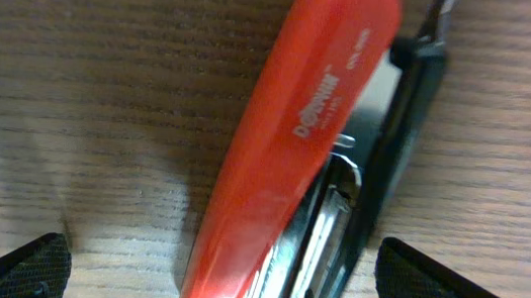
Question: How far laterally do the gripper fingers have to travel to be aligned with the box cutter at 295,204? Reply in plain English.
Answer: Looks like 0.018 metres to the right.

